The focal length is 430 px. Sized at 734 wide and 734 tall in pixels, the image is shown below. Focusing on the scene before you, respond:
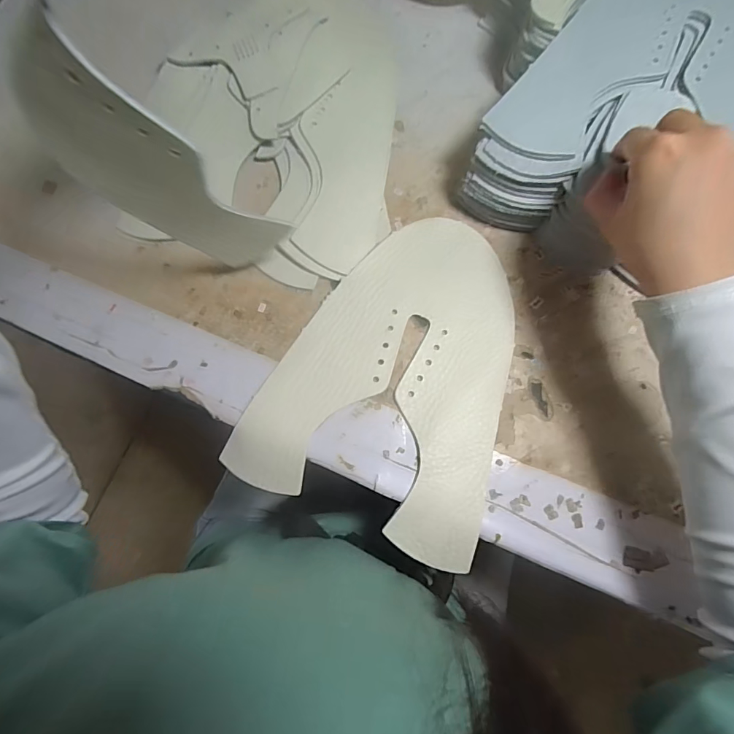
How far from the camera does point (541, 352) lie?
35.1 centimetres

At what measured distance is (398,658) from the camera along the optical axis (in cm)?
19.5

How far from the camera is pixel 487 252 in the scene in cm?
36.2

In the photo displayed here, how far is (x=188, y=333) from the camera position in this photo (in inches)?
13.67

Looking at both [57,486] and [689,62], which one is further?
[689,62]

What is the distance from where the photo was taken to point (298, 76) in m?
0.364

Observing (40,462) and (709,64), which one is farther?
(709,64)

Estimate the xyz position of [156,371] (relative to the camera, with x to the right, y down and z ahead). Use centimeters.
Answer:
(-16.5, 0.4, 34.0)

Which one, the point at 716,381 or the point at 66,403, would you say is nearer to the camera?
the point at 716,381

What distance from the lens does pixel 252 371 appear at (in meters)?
0.342

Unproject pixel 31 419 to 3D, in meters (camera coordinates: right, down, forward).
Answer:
(-0.194, 0.031, 0.251)

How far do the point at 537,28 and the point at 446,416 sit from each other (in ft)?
1.002

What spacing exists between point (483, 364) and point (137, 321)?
11.04 inches

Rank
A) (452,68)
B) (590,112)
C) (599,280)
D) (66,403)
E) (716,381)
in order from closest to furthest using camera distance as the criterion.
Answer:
(716,381), (590,112), (599,280), (452,68), (66,403)

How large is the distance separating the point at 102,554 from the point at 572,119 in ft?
4.424

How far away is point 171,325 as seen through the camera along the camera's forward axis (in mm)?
349

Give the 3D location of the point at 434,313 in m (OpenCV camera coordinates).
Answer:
(0.055, -0.044, 0.353)

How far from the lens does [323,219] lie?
1.176 ft

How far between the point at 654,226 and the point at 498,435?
17.3 cm

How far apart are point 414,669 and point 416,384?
19.3 cm

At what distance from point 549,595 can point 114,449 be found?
1101 mm

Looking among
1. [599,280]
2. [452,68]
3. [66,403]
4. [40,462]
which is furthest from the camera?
[66,403]

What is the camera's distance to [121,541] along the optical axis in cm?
115.3
